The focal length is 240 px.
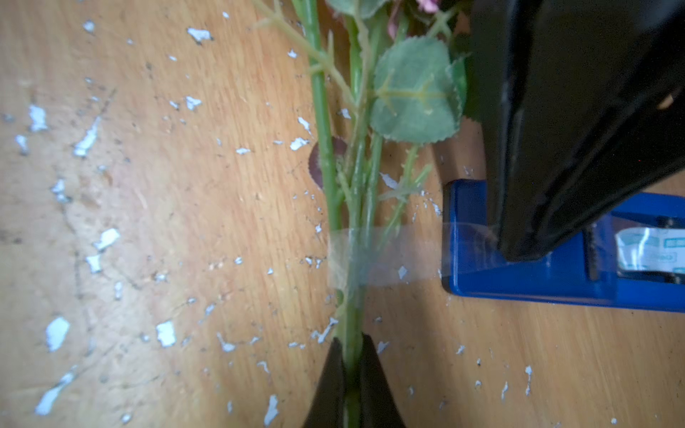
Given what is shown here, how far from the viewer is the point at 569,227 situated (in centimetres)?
8.1

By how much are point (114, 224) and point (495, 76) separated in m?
0.133

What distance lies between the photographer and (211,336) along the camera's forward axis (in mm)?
93

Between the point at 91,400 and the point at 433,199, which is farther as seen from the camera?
the point at 433,199

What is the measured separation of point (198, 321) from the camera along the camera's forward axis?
0.303 feet

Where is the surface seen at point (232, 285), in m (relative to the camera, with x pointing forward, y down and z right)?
(0.098, 0.028, -0.046)

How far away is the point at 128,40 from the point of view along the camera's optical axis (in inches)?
3.67

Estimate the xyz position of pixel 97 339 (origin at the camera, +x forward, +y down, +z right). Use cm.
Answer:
(8.1, 4.0, -8.4)

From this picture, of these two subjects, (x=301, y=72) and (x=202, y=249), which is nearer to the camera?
(x=202, y=249)

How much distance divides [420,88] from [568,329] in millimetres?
212

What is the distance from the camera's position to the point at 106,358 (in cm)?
8.1

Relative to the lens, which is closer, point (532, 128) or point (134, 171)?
point (532, 128)

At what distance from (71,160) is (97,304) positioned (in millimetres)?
47

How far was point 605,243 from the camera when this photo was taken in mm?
92

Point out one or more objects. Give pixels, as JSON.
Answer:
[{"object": "stems", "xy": [326, 130]}]

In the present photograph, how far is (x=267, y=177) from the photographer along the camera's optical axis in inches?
4.24

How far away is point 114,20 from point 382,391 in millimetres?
155

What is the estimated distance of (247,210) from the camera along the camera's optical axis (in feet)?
0.338
